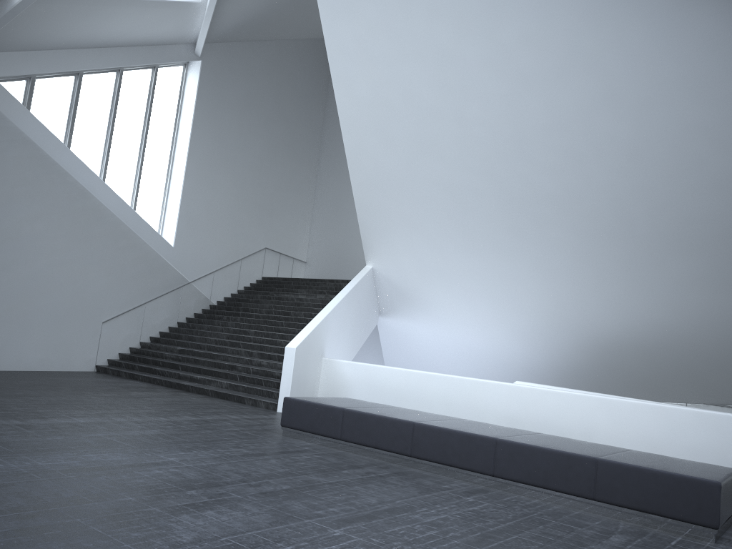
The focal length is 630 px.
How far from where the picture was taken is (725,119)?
891 centimetres

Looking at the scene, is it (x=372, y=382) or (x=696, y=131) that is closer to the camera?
(x=696, y=131)

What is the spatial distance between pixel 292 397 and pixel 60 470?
3941 millimetres

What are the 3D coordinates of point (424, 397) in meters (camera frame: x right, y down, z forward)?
(1.15, 2.40, 12.36)

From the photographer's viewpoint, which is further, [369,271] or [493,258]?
[369,271]

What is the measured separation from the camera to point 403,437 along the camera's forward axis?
26.5 ft

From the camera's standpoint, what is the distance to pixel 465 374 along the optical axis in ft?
61.6

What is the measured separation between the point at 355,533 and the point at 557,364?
1157 cm

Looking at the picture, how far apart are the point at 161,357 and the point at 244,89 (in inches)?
395

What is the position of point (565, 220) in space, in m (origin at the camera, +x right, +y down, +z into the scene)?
(3.82, -1.03, 12.12)

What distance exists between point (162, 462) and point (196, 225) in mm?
14039

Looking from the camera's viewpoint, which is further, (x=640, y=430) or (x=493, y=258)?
(x=493, y=258)

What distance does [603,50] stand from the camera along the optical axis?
30.7ft

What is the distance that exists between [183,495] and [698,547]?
4.62 metres

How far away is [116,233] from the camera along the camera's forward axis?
16.8 meters

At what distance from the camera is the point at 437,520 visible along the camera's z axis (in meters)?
5.59

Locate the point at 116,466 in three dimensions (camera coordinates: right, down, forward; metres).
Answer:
(-2.45, 1.89, 6.23)

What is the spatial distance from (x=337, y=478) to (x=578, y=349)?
929 centimetres

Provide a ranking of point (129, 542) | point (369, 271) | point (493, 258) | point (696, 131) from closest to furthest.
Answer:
point (129, 542)
point (696, 131)
point (493, 258)
point (369, 271)

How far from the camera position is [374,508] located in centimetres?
576

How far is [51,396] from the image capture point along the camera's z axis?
10.7 m

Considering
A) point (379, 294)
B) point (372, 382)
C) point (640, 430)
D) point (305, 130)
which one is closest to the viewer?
point (640, 430)

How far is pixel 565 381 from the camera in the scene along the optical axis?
1573 cm
